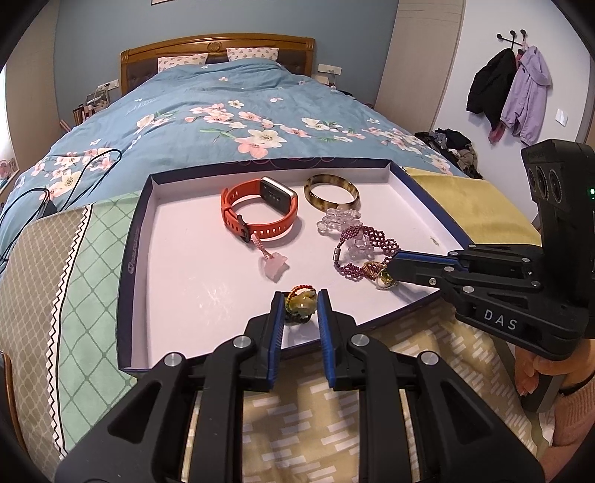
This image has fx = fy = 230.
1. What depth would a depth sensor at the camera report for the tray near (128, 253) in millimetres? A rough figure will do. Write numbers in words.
One hundred twenty-seven millimetres.
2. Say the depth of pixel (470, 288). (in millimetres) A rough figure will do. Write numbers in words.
Ninety-five millimetres.
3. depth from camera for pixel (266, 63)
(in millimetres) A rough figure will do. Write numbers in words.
One thousand three hundred ninety-five millimetres.
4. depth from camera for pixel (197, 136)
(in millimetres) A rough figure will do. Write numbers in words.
Four hundred twenty-two millimetres.
